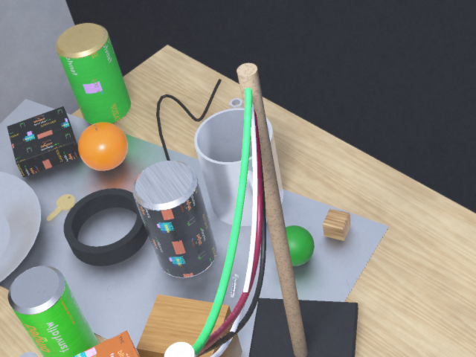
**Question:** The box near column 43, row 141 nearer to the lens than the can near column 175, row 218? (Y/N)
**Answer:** N

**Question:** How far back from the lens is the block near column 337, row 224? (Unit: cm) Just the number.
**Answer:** 87.3

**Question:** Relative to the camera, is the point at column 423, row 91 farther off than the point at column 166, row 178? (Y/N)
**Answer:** Y

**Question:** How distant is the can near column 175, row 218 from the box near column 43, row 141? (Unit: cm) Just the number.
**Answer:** 29.8

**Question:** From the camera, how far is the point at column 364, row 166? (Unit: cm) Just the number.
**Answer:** 95.7

